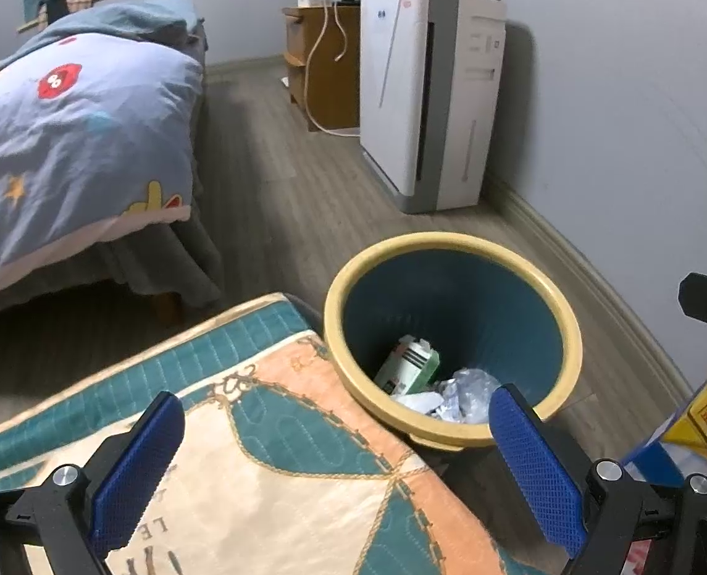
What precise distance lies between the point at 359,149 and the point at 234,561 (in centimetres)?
126.1

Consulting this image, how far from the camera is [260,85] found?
202.3cm

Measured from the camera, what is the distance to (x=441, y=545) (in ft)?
0.74

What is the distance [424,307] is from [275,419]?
25.8 centimetres

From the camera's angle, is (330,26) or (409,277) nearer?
(409,277)

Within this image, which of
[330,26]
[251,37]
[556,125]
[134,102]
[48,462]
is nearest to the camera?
[48,462]

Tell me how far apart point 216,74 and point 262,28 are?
0.51m

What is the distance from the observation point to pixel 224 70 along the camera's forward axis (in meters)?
2.46

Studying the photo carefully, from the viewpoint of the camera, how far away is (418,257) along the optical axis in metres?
0.45

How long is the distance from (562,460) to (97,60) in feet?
2.06

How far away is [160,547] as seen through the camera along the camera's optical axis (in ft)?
0.70

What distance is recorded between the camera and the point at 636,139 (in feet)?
1.68

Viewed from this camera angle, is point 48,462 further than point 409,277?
No

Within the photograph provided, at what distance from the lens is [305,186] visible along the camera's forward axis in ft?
3.48

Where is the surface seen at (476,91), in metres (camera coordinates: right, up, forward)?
(0.290, 0.454, 0.766)

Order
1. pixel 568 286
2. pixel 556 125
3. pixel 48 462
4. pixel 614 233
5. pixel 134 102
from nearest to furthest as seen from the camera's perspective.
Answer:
pixel 48 462 < pixel 134 102 < pixel 614 233 < pixel 556 125 < pixel 568 286

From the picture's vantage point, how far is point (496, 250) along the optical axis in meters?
0.43

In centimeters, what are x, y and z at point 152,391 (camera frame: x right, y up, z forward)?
(-19.0, -10.0, 31.6)

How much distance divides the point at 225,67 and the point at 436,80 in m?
2.43

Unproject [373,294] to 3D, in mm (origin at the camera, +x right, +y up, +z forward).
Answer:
(23, -8, 434)

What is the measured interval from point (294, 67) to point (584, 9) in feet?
3.87

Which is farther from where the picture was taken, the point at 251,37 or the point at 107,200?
the point at 251,37

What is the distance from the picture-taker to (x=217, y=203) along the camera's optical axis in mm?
997
